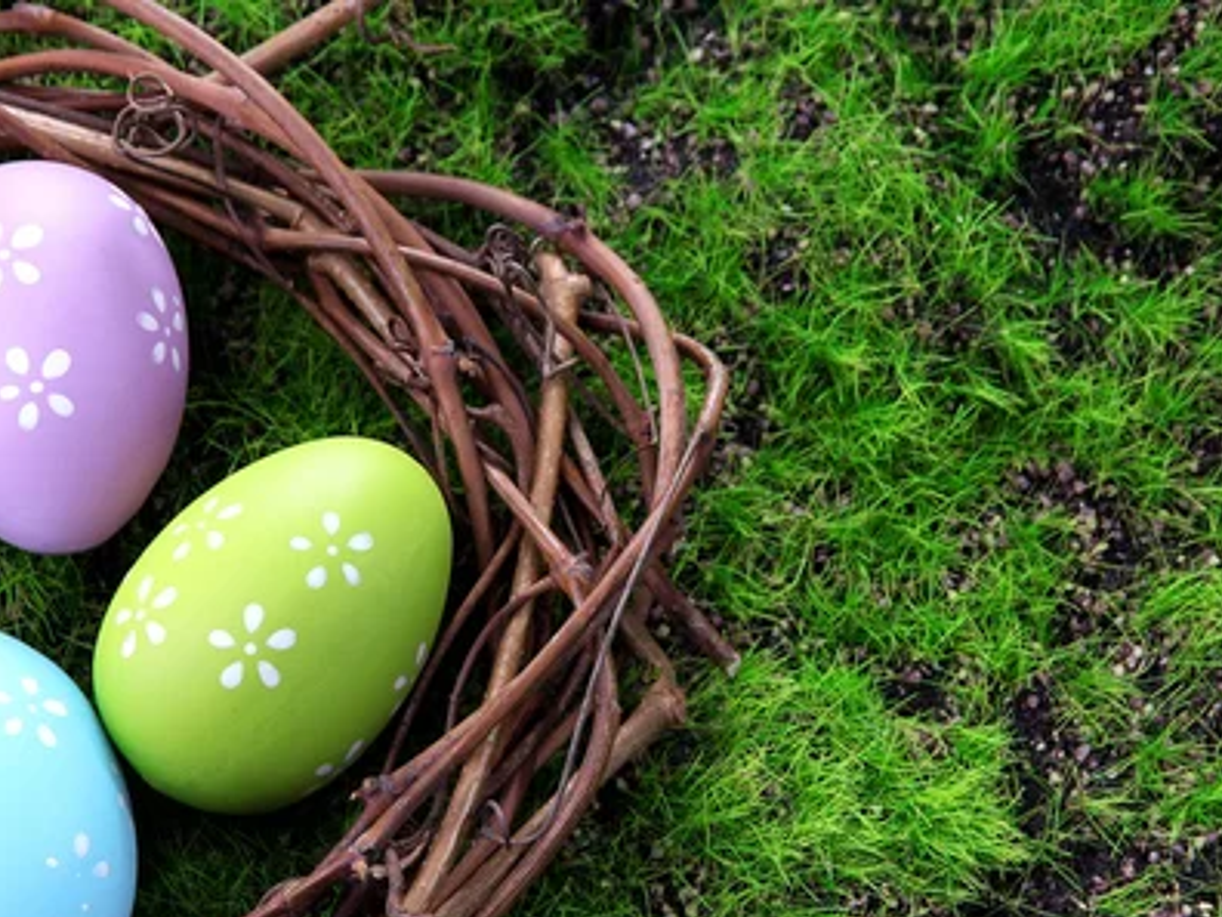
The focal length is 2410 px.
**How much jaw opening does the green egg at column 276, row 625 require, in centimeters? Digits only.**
4.2

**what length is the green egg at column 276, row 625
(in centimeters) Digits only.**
6.0

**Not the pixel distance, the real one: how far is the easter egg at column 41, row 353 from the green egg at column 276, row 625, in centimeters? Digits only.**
5.1

